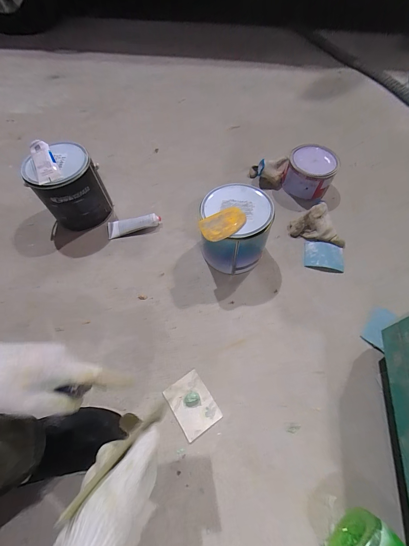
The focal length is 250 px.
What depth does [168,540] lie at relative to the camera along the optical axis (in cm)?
38.8

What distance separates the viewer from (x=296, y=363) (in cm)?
51.1

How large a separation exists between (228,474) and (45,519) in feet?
1.009

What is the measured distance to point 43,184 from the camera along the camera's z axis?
0.547m

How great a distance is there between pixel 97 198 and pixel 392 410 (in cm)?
75.2

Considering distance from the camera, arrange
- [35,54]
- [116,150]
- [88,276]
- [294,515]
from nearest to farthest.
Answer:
[294,515] → [88,276] → [116,150] → [35,54]

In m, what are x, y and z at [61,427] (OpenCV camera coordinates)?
(-0.245, 0.265, 0.426)

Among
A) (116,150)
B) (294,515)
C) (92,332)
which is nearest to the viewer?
(294,515)

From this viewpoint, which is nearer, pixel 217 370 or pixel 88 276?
pixel 217 370

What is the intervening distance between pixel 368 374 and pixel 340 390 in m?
0.069

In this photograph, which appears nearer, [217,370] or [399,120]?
[217,370]

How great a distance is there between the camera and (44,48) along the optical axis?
1.168 m

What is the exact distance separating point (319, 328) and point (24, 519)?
0.627m

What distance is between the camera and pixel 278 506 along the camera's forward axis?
400 millimetres

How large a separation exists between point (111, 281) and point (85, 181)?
0.798 ft

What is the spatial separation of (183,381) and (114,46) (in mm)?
1356

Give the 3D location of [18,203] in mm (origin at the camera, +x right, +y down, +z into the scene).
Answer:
(-548, -205, 734)

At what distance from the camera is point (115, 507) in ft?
0.763

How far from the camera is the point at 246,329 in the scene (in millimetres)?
547

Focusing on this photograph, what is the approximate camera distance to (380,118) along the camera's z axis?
922 mm

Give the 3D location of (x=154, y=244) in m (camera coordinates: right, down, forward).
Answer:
(-0.134, -0.075, 0.661)

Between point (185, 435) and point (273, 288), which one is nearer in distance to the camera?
point (185, 435)

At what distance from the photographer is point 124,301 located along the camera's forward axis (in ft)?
1.911
